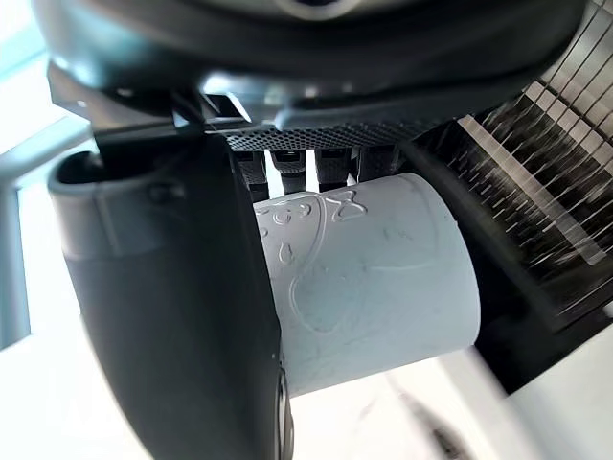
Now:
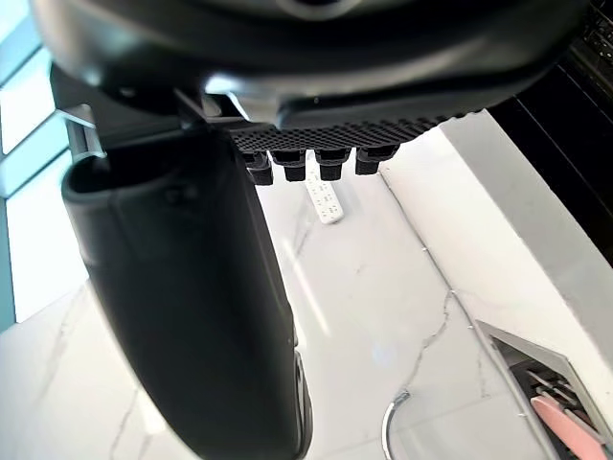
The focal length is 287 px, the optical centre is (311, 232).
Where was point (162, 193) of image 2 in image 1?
on the gripper
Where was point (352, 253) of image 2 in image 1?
hidden
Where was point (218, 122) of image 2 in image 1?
on the gripper
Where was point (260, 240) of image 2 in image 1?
on the gripper
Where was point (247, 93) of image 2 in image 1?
on the gripper
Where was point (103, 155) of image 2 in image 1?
on the gripper
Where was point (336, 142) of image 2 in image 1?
on the gripper
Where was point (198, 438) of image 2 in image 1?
on the gripper
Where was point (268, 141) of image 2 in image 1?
on the gripper
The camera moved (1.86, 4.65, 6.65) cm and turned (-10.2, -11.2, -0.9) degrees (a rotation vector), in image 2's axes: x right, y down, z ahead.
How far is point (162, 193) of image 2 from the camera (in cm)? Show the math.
Match in image 1: it moves with the camera, so can't triangulate
Estimated depth ≈ 4.6 cm
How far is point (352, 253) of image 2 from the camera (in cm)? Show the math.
Match in image 1: hidden, so can't triangulate
Estimated depth ≈ 82.7 cm
